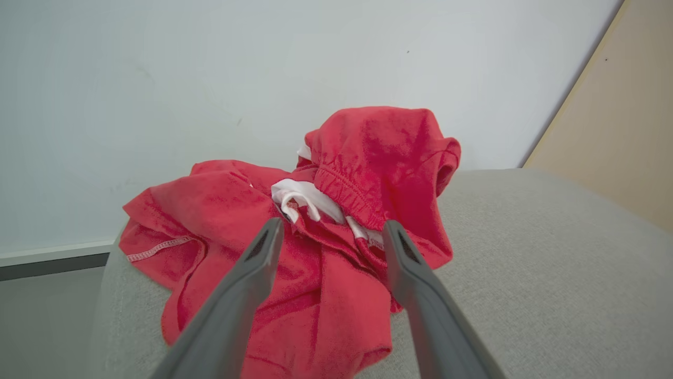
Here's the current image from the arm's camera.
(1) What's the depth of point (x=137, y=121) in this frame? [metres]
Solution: 0.442 m
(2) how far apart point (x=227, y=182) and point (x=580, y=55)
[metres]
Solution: 1.139 m
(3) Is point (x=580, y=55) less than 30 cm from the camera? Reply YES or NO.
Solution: NO
